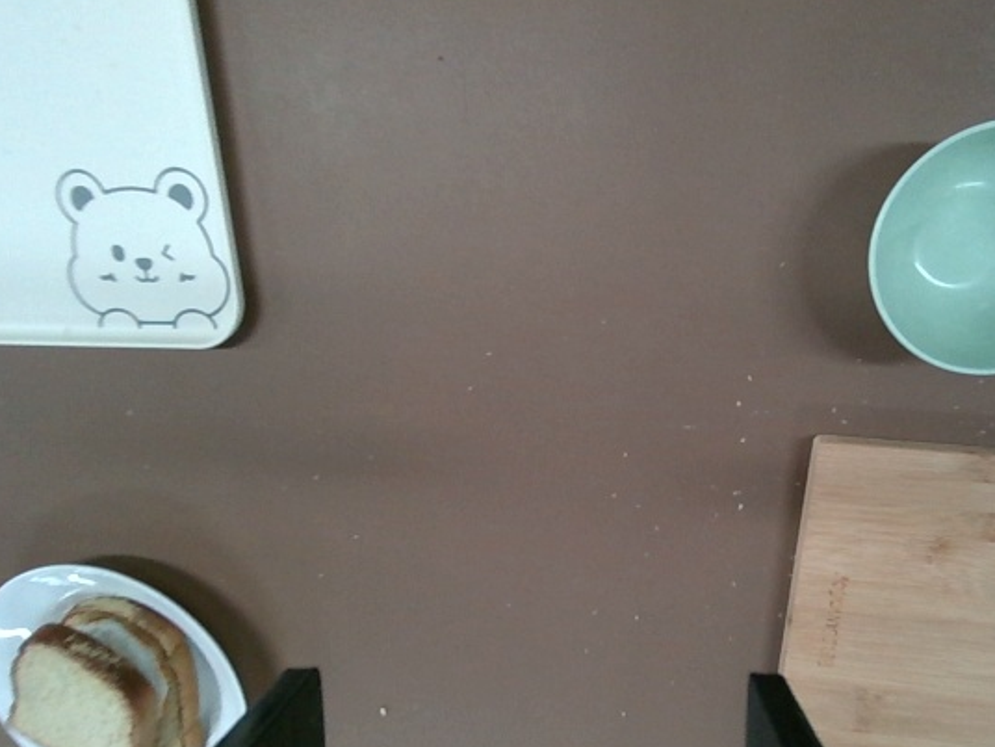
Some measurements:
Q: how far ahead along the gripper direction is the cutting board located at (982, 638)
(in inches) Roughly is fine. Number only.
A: 11
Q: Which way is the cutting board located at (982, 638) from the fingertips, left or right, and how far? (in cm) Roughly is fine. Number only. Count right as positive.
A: +26
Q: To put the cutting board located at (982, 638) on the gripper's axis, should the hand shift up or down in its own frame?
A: down
